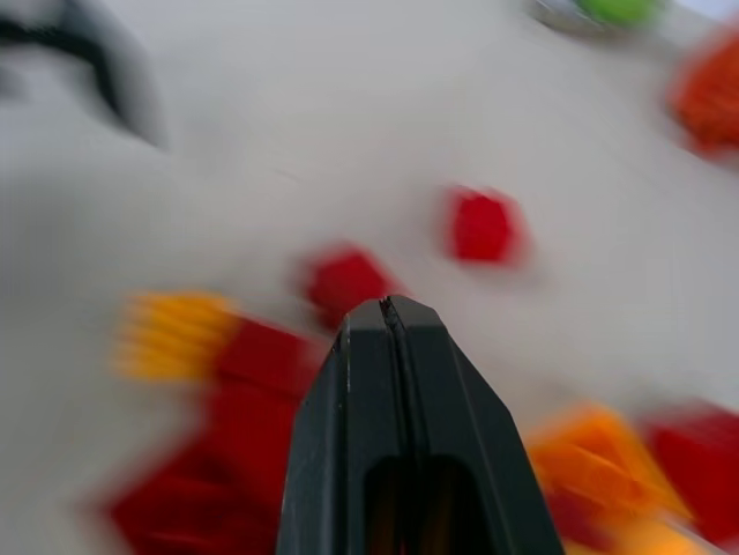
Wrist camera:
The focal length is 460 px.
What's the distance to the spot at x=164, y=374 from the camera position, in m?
Around 0.14 metres
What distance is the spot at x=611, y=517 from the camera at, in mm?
Around 127 millimetres
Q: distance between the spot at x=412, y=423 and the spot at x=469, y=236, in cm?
Around 16 centimetres
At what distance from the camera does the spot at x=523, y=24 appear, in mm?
Around 426 millimetres
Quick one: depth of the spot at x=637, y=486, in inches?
Around 5 inches
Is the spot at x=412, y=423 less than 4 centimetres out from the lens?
No
